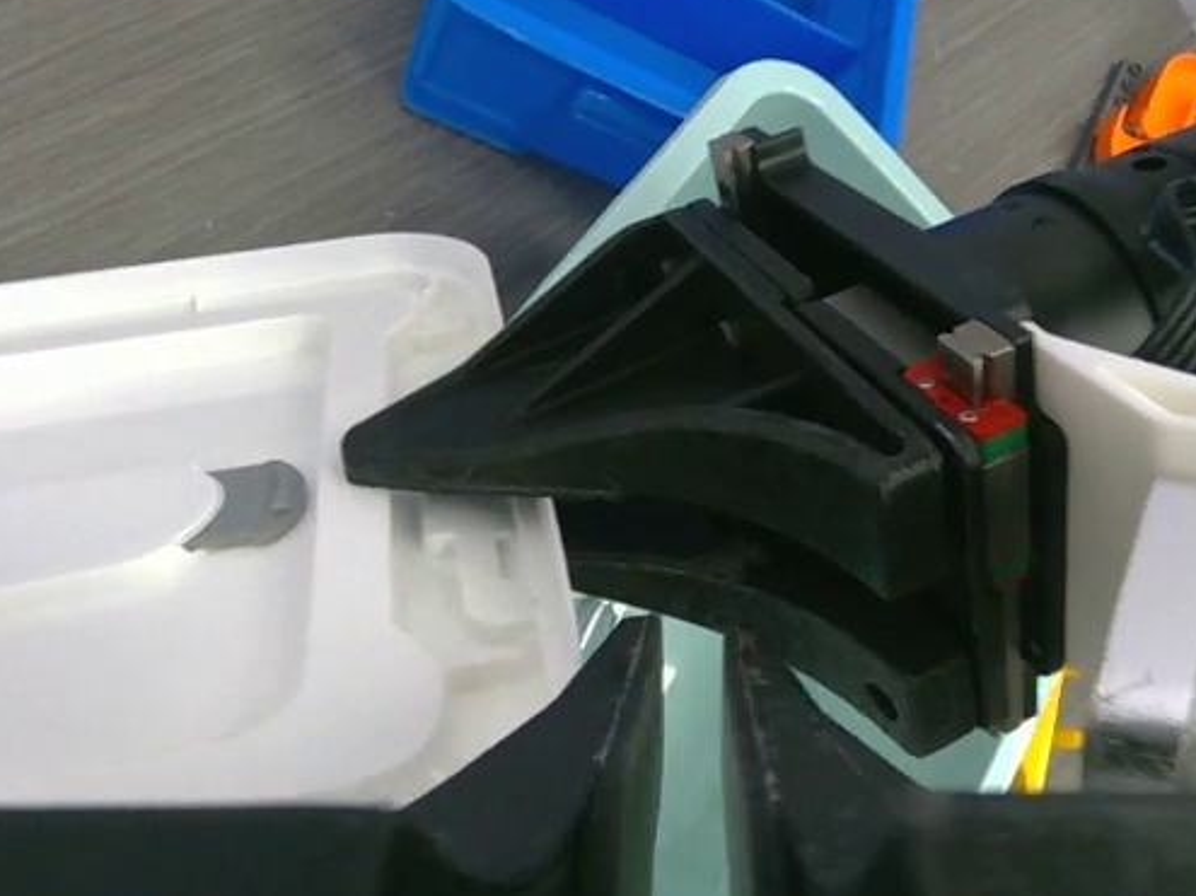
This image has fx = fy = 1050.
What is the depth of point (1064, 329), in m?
0.169
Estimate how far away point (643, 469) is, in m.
0.171
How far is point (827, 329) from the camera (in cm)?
15.9
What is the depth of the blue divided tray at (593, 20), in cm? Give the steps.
Physical span: about 21.2 cm
Opposite edges: (411, 55), (907, 55)
Apparent span = 907 - 411 = 496 px
Depth = focal length * physical span / apparent span = 1050 * 21.2 / 496 = 44.9 cm
